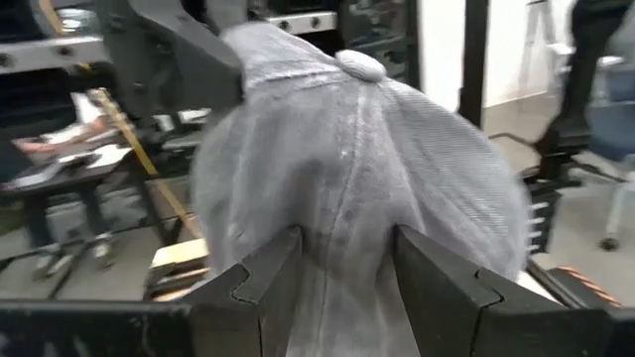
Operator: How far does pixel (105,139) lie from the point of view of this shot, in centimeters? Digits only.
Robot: 231
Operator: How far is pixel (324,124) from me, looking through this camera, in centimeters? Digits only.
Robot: 11
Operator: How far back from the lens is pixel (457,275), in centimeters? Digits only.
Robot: 7
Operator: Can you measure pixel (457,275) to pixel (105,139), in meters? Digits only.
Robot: 2.76
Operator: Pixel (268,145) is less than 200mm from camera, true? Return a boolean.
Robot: true
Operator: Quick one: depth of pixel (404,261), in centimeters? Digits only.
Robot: 9
